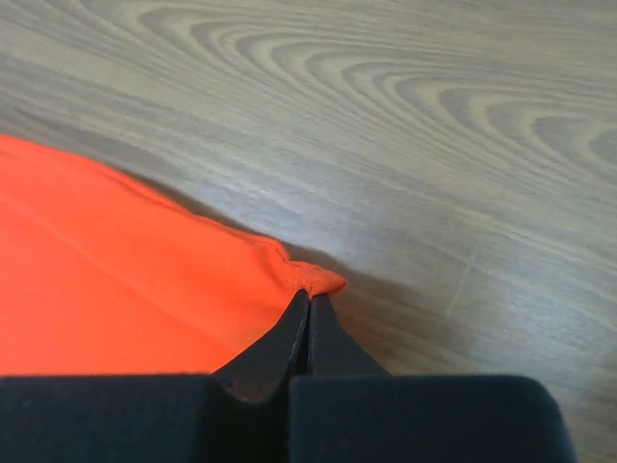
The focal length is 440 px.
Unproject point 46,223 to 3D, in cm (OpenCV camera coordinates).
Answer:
(-14.6, -0.4, 25.1)

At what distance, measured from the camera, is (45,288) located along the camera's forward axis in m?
0.25

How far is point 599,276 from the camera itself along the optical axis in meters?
0.17

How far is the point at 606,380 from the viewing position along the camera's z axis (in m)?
0.16

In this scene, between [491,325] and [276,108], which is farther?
[276,108]

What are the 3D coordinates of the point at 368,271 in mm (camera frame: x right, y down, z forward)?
(27, 18, 196)

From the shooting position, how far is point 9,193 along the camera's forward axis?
0.26 meters

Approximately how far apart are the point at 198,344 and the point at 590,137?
198 millimetres

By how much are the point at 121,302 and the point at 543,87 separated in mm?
225

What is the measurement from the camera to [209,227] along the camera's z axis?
22.1 cm

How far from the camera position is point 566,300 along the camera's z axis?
170 mm

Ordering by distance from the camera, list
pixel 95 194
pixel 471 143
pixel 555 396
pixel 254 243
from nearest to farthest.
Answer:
1. pixel 555 396
2. pixel 471 143
3. pixel 254 243
4. pixel 95 194

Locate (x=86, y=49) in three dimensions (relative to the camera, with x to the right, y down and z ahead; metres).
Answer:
(-0.130, -0.106, 0.265)

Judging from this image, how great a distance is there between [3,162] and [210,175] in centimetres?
13.3

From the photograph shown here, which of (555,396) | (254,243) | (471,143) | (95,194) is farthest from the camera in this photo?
(95,194)

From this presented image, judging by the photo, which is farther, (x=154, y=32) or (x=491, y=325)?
(x=154, y=32)

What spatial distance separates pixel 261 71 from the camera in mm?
226

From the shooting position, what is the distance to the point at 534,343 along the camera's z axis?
0.17 meters

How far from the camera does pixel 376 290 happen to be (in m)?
0.19

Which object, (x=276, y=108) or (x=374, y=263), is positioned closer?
(x=374, y=263)

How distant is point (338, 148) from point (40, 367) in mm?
199

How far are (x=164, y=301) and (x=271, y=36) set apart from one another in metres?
0.14

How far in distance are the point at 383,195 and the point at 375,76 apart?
57 millimetres
